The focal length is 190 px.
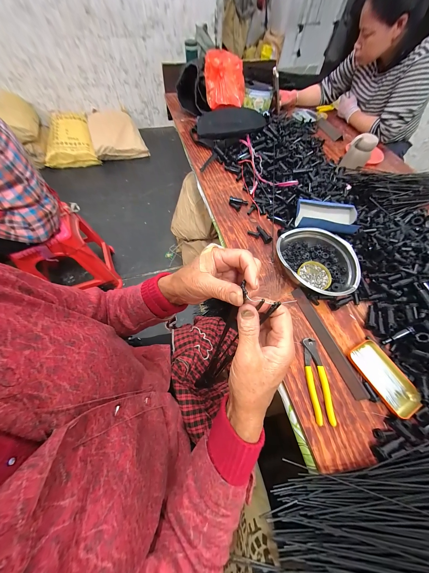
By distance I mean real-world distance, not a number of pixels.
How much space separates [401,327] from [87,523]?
2.095ft

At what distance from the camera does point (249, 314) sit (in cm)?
20.3

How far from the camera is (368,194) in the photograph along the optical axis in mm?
657

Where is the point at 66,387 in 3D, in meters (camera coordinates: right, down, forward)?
(-0.139, 0.095, 0.175)

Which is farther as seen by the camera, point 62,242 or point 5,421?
point 62,242

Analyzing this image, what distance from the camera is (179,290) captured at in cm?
24.1

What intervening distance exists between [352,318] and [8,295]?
0.633 m

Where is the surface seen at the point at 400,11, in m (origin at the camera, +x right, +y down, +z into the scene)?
(0.745, -1.102, 0.748)

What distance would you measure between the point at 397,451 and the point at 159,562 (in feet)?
1.405

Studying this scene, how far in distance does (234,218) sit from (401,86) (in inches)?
43.34

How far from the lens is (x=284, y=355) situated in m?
0.194

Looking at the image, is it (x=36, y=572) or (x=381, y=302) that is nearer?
(x=36, y=572)

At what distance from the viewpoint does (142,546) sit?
0.170 meters

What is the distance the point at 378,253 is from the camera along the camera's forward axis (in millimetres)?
516

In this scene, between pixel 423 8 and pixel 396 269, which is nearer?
pixel 396 269

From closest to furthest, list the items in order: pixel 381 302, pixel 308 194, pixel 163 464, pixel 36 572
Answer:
pixel 36 572
pixel 163 464
pixel 381 302
pixel 308 194

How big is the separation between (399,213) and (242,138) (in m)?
0.643

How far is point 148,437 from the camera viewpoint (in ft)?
0.866

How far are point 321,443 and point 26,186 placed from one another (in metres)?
1.208

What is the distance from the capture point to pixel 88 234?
4.280 ft

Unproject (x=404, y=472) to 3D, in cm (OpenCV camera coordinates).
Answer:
(33.1, 32.4, 32.5)

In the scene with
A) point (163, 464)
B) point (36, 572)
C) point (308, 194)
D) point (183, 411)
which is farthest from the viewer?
point (308, 194)

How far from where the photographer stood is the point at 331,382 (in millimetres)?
414
